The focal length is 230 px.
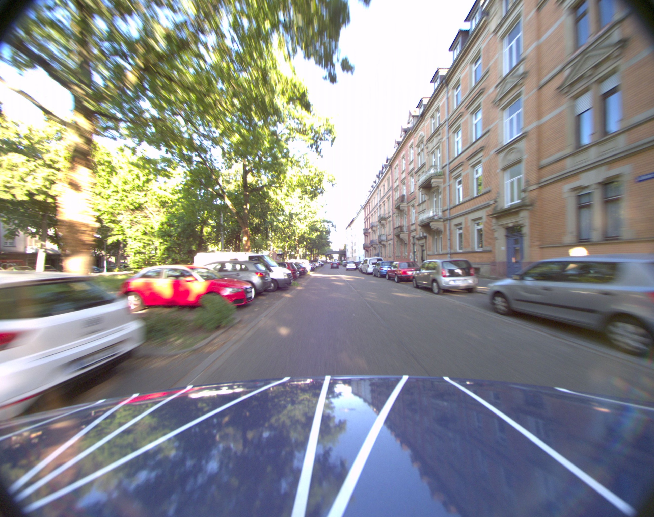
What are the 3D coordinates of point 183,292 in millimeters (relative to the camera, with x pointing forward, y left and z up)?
(6681, 4210, -902)

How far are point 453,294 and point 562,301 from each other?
6.00 m

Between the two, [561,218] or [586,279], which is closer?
[586,279]

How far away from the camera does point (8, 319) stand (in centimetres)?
211

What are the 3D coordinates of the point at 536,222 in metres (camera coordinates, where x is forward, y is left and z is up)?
(10.62, -9.62, 1.81)

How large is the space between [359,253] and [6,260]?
228 ft

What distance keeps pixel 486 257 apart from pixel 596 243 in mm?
5882

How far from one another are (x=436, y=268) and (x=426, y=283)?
1.09m

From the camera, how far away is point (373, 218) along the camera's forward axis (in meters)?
50.7

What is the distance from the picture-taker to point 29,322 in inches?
88.7

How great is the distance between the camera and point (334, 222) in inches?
1499

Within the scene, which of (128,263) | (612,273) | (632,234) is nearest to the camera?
(612,273)

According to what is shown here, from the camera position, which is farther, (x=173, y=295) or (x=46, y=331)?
(x=173, y=295)

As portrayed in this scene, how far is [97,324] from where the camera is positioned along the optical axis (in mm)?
2621

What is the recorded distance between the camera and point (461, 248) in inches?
705

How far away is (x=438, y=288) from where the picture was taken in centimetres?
916

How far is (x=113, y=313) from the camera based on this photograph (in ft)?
9.65

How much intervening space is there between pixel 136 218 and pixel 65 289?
25562mm

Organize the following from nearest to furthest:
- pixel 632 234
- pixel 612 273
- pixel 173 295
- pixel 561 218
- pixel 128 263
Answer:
pixel 612 273 < pixel 173 295 < pixel 632 234 < pixel 561 218 < pixel 128 263

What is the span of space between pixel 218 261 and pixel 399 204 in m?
23.7

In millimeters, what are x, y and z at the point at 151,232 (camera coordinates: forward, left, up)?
(24170, 18653, 2996)

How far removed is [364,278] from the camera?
20631 mm

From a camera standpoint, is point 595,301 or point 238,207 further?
point 238,207
